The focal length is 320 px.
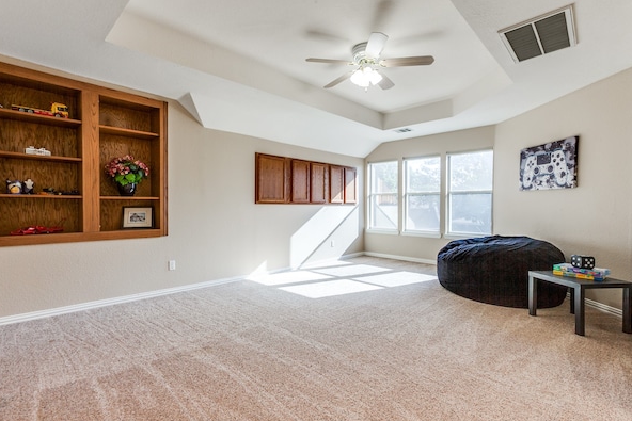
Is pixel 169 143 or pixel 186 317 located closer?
pixel 186 317

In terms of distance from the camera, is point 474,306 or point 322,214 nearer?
point 474,306

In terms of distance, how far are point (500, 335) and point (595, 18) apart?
2.61 metres

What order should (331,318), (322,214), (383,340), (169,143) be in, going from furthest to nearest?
(322,214), (169,143), (331,318), (383,340)

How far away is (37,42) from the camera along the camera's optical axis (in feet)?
8.95

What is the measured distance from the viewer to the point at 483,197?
18.6 ft

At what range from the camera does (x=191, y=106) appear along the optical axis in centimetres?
412

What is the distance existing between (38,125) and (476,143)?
6.27 m

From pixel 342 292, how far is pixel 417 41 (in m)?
3.06

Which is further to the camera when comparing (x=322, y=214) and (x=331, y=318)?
(x=322, y=214)

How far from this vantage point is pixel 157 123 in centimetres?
407

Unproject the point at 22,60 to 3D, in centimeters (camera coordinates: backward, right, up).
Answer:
(-304, -288, 148)

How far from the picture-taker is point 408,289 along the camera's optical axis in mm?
4391

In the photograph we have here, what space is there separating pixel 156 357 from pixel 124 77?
2947mm

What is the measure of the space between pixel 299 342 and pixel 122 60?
315cm

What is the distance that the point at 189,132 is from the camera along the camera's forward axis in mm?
4331

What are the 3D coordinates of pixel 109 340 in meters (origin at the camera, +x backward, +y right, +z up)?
(-2.70, -1.78, -1.12)

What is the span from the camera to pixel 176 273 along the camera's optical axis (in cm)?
424

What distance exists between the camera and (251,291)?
4.26 meters

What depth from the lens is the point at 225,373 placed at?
217 cm

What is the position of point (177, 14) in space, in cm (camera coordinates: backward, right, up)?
(-272, -121, 171)

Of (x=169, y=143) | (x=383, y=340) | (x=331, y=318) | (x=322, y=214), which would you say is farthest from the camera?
(x=322, y=214)

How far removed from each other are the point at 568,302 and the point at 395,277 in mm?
2145
